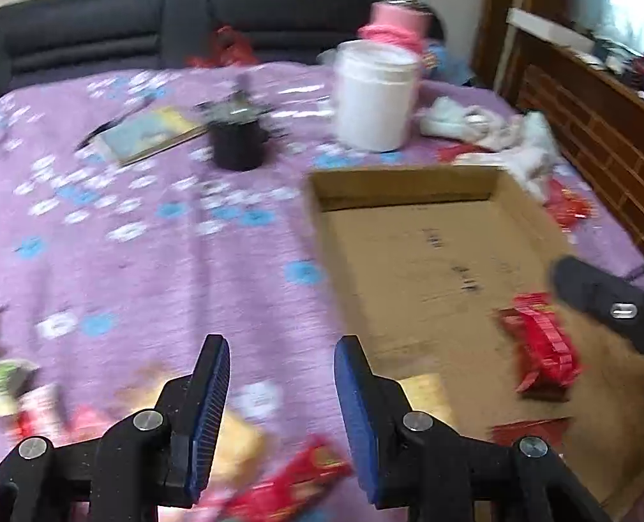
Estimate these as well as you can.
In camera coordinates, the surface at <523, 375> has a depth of 0.23 m.
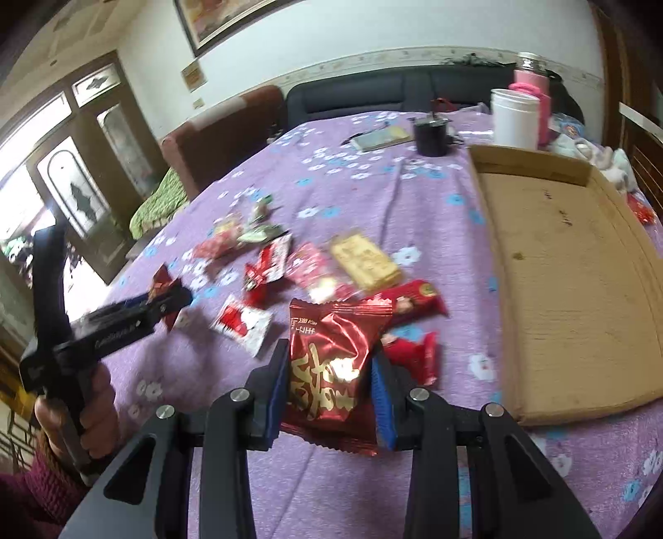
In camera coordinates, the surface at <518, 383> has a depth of 0.12 m.
